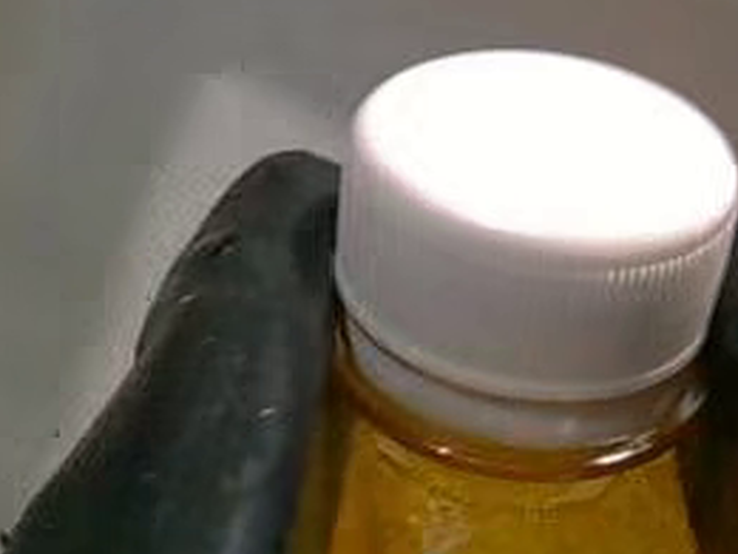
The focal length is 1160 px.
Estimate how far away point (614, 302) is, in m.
0.071
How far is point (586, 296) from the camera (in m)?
0.070
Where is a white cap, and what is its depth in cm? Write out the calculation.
Location: (540, 203)
Endpoints: (345, 193), (725, 260)
Span in pixels = √((725 − 345)² + (260 − 193)²) = 386 px
Actual span ≈ 2.5 cm
Distance from the camera = focal length × actual span ÷ span in pixels = 1160 × 2.5 ÷ 386 = 7.5 cm
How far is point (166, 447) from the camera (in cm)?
6.1
